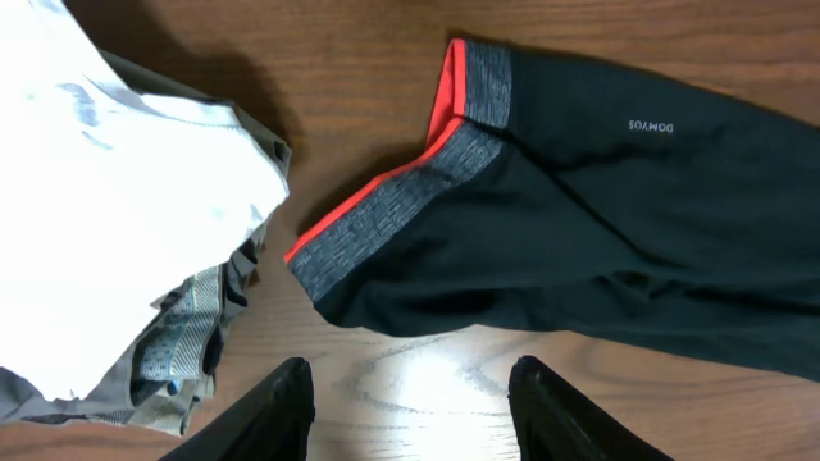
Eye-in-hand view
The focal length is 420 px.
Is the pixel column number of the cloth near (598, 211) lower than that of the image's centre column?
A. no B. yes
A.
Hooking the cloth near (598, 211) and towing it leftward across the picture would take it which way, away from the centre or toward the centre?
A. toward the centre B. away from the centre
A.
